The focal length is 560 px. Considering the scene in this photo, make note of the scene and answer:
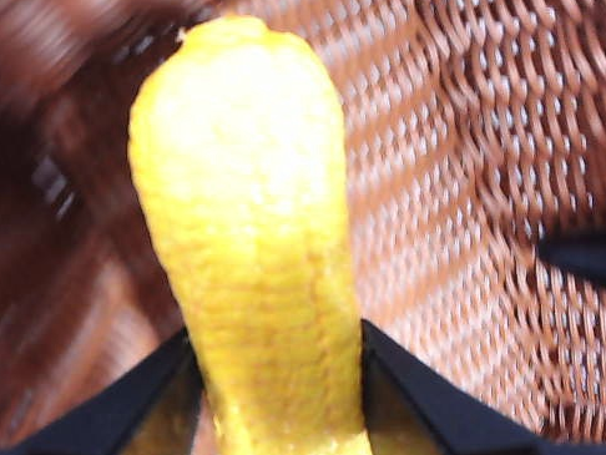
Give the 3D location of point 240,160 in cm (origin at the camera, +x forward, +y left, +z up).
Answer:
(11.9, 1.3, 1.4)

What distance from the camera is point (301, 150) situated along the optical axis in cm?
12.1

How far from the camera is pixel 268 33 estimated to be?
125 mm

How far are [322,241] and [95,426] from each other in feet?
0.198

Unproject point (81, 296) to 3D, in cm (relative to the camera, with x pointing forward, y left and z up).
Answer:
(18.7, 7.4, -2.3)

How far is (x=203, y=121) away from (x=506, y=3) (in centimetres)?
11.4

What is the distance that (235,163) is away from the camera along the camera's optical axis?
0.389ft

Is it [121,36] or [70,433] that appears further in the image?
[121,36]

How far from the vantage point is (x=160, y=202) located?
4.82 inches

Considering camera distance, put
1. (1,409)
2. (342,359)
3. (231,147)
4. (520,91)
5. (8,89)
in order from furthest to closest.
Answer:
(520,91)
(8,89)
(342,359)
(231,147)
(1,409)

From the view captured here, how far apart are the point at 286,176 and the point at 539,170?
11.5 centimetres

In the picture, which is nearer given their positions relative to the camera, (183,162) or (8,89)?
(183,162)

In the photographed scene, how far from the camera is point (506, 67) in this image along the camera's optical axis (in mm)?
187

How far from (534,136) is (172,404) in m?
0.145

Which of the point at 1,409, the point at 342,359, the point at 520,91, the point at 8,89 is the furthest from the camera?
the point at 520,91

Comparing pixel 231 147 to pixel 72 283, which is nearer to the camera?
pixel 231 147

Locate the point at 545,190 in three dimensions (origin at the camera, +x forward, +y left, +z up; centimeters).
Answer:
(20.1, -8.4, 1.3)

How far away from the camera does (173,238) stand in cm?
12.6

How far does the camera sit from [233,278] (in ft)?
0.420

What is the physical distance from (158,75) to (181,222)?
32 mm

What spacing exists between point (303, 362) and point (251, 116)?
61mm

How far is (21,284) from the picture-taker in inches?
6.82

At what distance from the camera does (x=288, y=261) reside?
0.127 m
